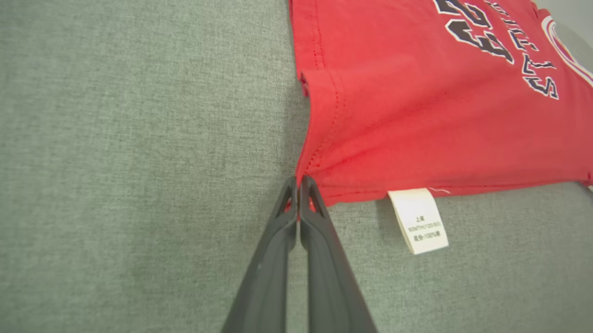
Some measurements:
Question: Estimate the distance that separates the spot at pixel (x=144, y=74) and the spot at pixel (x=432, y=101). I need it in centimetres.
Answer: Around 16.6 cm

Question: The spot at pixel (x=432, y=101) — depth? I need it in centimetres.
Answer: Around 14.5 cm

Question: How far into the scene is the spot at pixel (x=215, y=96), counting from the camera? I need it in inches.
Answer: Around 4.3 in

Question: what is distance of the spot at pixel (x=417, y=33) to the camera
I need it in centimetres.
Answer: Around 16.6 cm

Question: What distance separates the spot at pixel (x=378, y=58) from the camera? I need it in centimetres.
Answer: Around 14.7 cm

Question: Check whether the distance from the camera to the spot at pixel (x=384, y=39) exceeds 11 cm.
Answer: Yes

